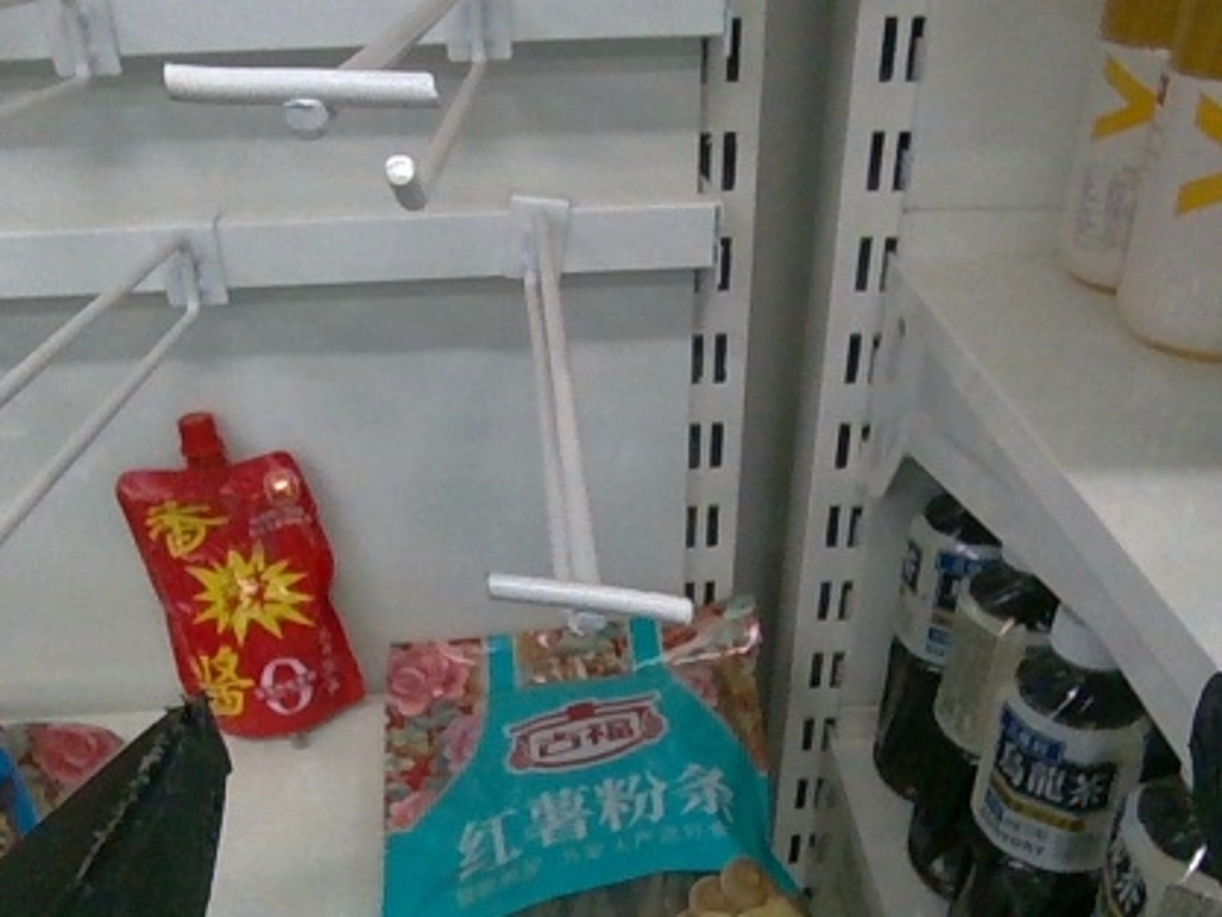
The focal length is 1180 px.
* **the red pouch seen at x=232, y=546 - width:** 0.087 metres
* **the red pouch seen at x=232, y=546 distance to camera:** 0.586 metres
